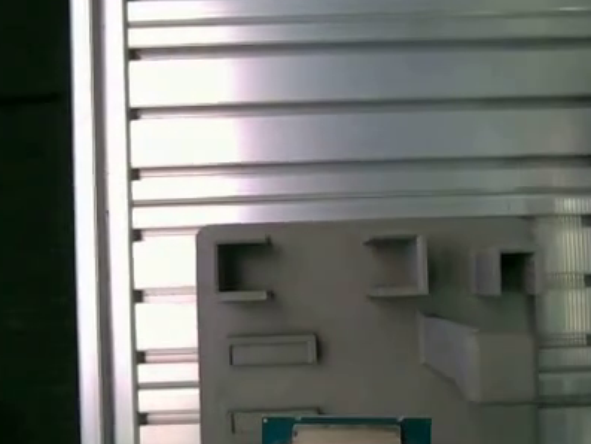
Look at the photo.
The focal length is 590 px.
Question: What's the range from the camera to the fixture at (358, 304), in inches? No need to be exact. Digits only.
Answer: 15

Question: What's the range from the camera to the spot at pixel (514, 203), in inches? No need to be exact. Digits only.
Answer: 15

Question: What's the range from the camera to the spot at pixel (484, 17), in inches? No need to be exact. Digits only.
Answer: 16

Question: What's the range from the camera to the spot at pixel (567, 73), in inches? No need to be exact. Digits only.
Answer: 16

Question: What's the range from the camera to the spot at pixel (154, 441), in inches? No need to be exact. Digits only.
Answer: 15

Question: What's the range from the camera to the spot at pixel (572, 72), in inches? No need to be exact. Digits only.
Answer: 16

